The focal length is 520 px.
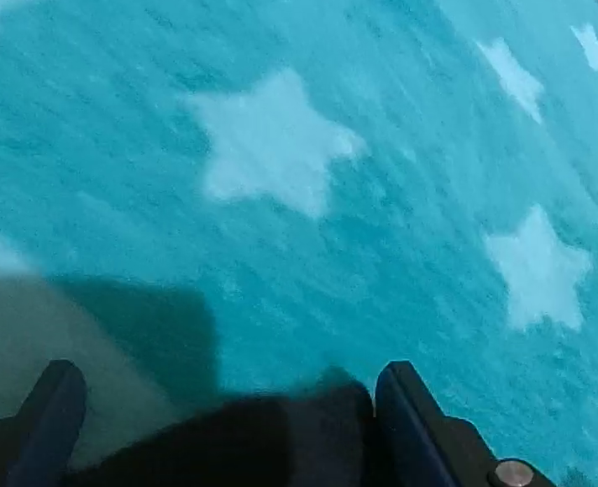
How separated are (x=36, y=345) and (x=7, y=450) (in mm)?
42

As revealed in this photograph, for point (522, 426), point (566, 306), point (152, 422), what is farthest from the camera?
point (566, 306)

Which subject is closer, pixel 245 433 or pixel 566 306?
pixel 245 433

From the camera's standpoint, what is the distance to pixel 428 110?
191mm

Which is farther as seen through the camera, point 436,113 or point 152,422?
point 436,113

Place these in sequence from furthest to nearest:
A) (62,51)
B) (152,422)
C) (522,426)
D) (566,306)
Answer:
(566,306)
(522,426)
(62,51)
(152,422)

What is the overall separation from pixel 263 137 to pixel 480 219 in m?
0.086

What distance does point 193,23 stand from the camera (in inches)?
6.31

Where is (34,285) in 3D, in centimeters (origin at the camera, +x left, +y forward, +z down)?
(6.5, 11.5, 1.1)

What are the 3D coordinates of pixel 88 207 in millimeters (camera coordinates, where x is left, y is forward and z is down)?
(55, 127, -9)

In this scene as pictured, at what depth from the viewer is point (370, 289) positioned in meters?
0.153

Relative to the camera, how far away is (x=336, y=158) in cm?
16.5

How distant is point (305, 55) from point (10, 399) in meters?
0.144

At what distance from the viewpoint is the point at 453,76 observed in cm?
20.6

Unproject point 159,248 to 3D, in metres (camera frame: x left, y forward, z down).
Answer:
(0.036, 0.132, 0.001)

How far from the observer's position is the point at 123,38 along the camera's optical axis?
14.8cm

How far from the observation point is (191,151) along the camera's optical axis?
14.5 cm

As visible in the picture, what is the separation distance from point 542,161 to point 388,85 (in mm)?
85

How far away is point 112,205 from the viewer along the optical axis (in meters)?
0.130

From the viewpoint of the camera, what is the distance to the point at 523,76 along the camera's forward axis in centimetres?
23.3

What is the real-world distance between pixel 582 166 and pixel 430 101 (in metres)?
0.099

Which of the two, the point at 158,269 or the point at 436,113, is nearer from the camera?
the point at 158,269

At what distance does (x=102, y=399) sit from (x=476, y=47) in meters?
0.216
